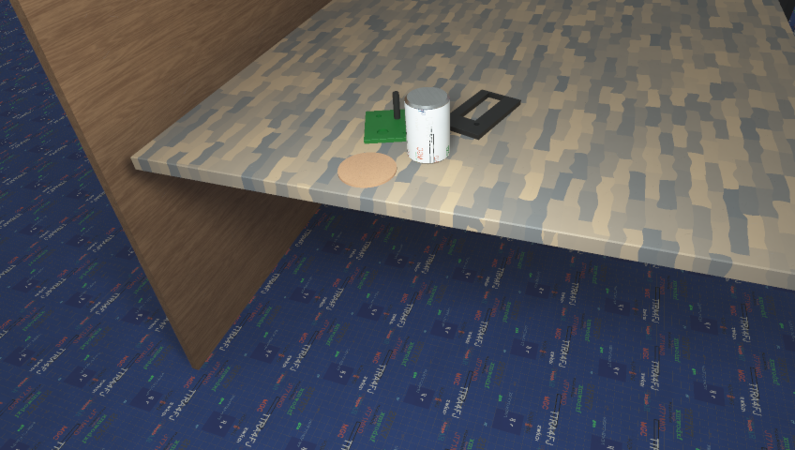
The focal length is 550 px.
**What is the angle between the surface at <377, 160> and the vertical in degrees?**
around 90°

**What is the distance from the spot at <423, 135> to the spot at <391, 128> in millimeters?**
around 137 mm

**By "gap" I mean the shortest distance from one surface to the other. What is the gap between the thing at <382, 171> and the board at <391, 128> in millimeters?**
around 35 mm

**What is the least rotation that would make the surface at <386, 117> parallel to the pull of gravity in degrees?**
around 90°

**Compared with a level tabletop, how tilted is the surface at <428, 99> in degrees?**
around 0°

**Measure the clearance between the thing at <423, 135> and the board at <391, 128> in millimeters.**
around 12 mm

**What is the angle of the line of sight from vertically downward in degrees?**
around 50°

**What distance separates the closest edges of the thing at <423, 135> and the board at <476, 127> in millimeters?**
around 48 mm

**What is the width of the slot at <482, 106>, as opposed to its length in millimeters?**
around 36 mm

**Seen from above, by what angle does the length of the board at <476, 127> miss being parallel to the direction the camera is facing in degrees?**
around 41°

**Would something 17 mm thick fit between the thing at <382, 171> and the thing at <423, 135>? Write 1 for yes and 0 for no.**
1

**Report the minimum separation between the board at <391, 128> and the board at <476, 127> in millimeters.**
around 42 mm

